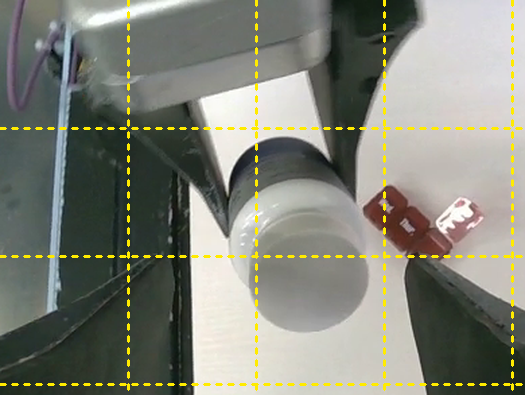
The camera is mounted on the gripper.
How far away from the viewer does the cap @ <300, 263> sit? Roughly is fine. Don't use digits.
seven inches
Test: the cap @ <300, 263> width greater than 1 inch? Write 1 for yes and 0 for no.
1
